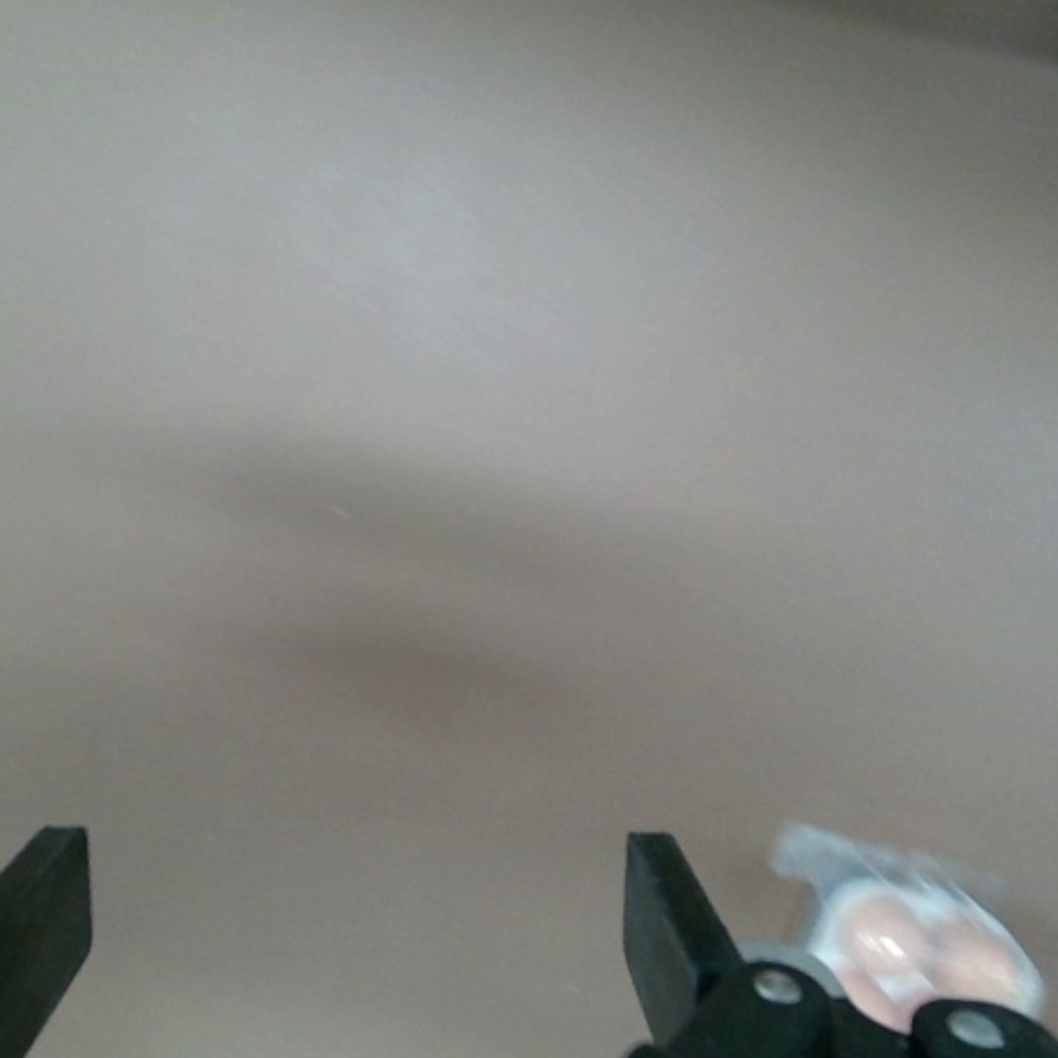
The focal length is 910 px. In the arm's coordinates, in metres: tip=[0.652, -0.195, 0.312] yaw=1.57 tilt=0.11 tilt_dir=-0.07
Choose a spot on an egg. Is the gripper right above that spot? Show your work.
Egg: at (878, 932)
Spot straight below the gripper: (403, 505)
Offset right in the image ≈ 0.245 m
Offset up in the image ≈ -0.223 m
Image right, in the arm's axes = (cos(yaw), sin(yaw)) = (cos(1.57), sin(1.57)) = (0.001, 1.000)
Image up, in the arm's axes = (-sin(yaw), cos(yaw)) = (-1.000, 0.001)
Move = offset right × image right + offset up × image up = 0.245 × (0.001, 1.000) + (-0.223) × (-1.000, 0.001) = (0.223, 0.245) m
New position = tip + move = (0.652, -0.195) + (0.223, 0.245) = (0.875, 0.050) m
Distance to move = √(0.223² + 0.245²) = 0.331 m
Lined up (within 0.02 m)? 0.331 ≥ 0.02, so no
